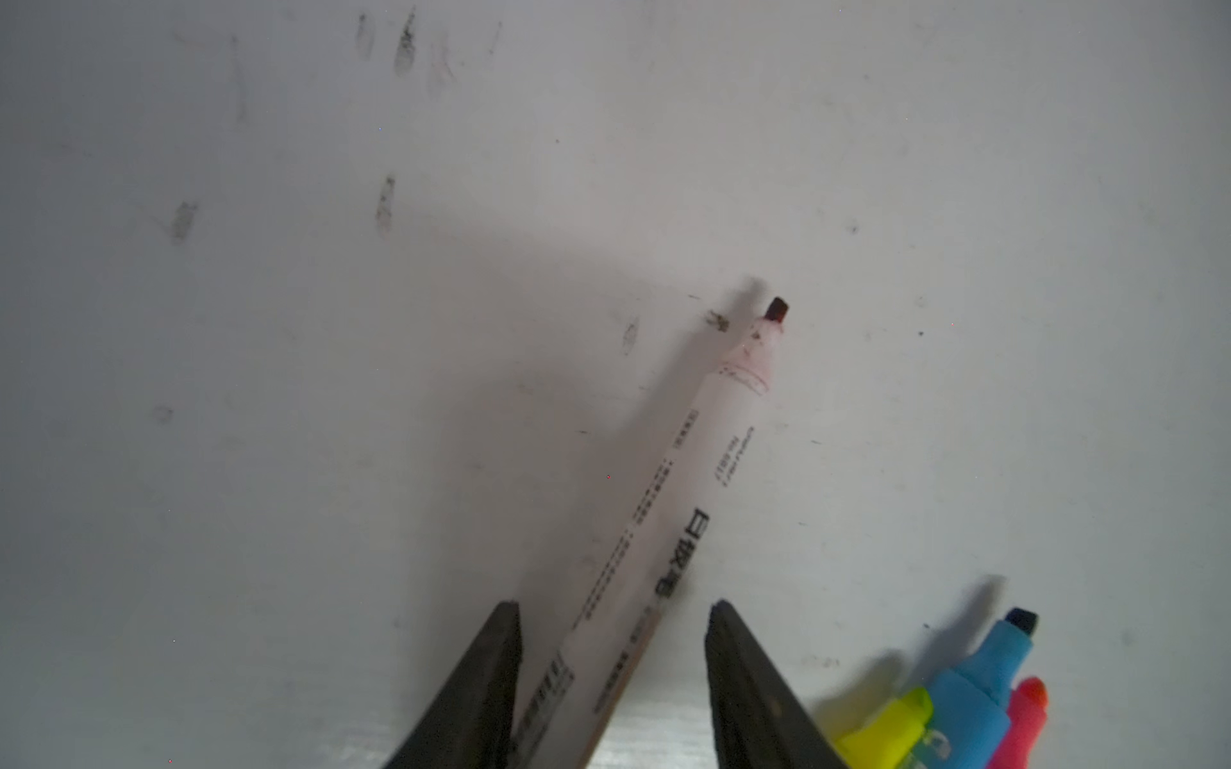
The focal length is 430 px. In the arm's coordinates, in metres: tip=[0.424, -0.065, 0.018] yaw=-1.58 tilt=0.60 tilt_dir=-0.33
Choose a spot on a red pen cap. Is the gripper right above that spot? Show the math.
Red pen cap: at (1028, 703)
Spot straight below the gripper: (609, 625)
Offset right in the image ≈ 0.111 m
Offset up in the image ≈ -0.028 m
Image right, in the arm's axes = (cos(yaw), sin(yaw)) = (cos(-1.58), sin(-1.58)) = (-0.009, -1.000)
Image up, in the arm's axes = (-sin(yaw), cos(yaw)) = (1.000, -0.009)
Move = offset right × image right + offset up × image up = 0.111 × (-0.009, -1.000) + (-0.028) × (1.000, -0.009) = (-0.029, -0.111) m
Goal = tip + move = (0.424, -0.065) + (-0.029, -0.111) = (0.395, -0.176) m
Distance to move = √((-0.029)² + (-0.111)²) = 0.115 m
Lined up (within 0.02 m)? 0.115 ≥ 0.02, so no
